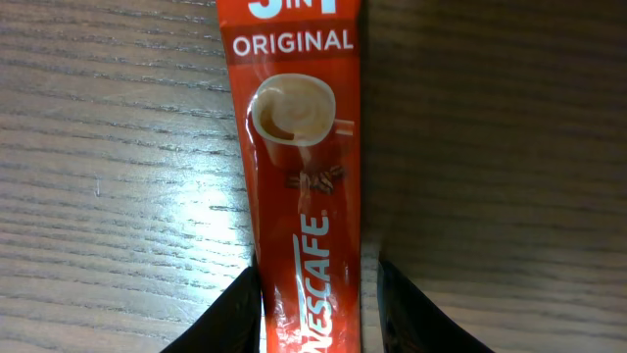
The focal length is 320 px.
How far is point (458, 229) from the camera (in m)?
0.090
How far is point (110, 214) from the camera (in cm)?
9.1
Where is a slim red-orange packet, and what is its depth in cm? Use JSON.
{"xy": [288, 37], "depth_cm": 6.5}
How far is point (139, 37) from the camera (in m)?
0.074
